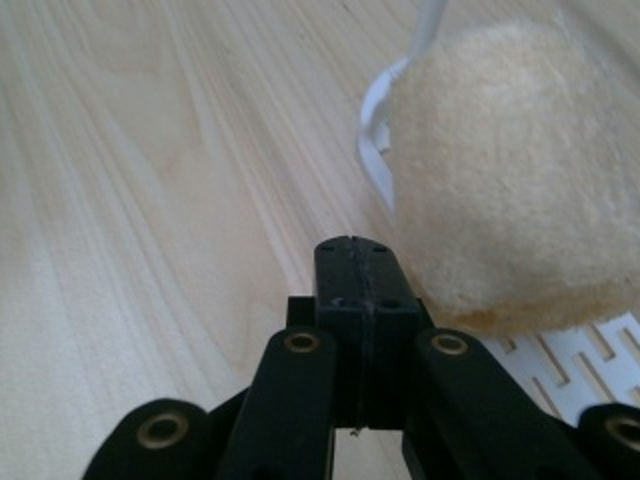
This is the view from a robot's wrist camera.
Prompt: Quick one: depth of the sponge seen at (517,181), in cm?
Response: Approx. 10.6 centimetres

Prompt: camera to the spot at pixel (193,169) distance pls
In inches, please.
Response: Approx. 6.8 inches

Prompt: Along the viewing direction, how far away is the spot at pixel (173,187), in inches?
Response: Approx. 6.7 inches

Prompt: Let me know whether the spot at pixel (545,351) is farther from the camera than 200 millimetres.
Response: Nope

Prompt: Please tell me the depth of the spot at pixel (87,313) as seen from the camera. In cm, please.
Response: Approx. 15.1 centimetres

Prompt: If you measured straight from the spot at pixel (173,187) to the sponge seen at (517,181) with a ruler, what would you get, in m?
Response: Approx. 0.123 metres

